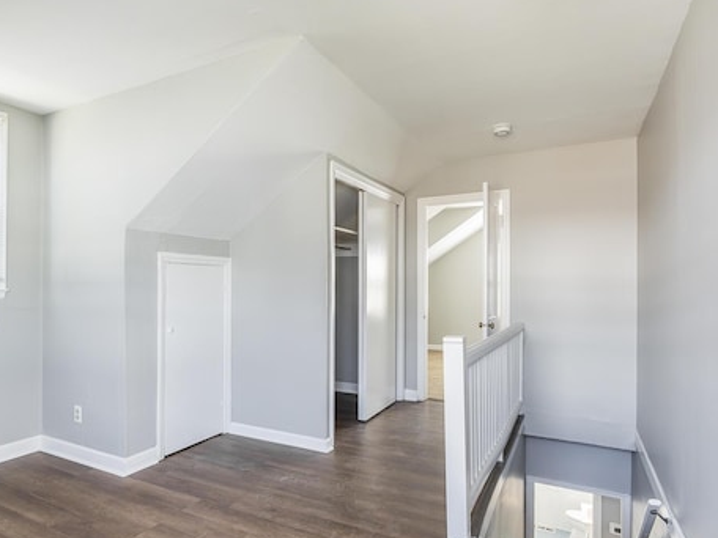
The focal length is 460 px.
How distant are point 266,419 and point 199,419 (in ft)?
1.66

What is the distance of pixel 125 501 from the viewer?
242cm

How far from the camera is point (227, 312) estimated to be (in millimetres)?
3599

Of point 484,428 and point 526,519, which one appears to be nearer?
point 484,428

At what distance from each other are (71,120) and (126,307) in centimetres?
139

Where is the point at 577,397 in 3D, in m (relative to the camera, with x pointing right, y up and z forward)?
(1.84, -1.10, 4.06)

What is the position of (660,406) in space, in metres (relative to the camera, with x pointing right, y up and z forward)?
(1.80, -0.84, 2.92)

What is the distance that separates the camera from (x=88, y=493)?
98.4 inches

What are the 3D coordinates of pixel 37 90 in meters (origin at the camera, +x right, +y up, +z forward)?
(-2.02, 1.12, 2.77)

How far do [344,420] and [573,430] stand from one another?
1962mm

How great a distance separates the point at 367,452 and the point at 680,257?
2.23m

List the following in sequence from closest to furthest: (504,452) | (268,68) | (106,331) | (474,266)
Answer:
(268,68) → (106,331) → (504,452) → (474,266)

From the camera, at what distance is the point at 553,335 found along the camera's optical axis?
13.6 feet

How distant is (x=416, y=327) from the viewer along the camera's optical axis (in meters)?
4.78

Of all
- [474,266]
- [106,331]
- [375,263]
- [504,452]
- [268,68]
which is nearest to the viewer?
[268,68]

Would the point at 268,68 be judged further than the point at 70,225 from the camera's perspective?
No

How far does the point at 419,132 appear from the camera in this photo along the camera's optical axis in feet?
12.5

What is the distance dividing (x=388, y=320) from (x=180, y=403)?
2.10 metres

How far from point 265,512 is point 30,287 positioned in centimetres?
232

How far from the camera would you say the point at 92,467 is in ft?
9.32

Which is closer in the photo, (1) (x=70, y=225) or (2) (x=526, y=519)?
(1) (x=70, y=225)

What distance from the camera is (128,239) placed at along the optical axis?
2828 millimetres

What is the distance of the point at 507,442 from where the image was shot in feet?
12.0
